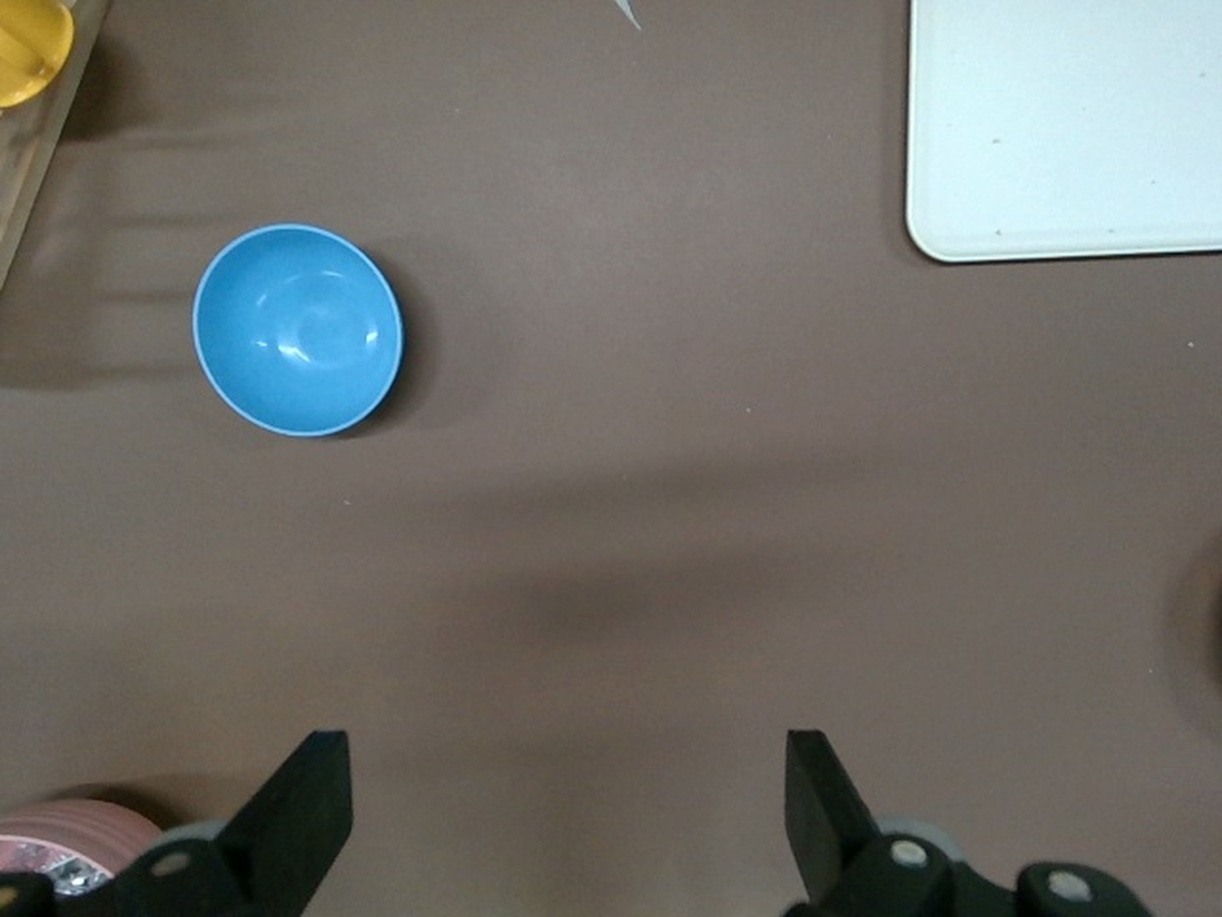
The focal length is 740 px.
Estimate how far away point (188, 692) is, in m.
0.573
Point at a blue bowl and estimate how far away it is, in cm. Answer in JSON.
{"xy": [298, 325], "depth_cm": 51.0}
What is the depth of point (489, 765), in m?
0.583
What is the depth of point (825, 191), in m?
0.504
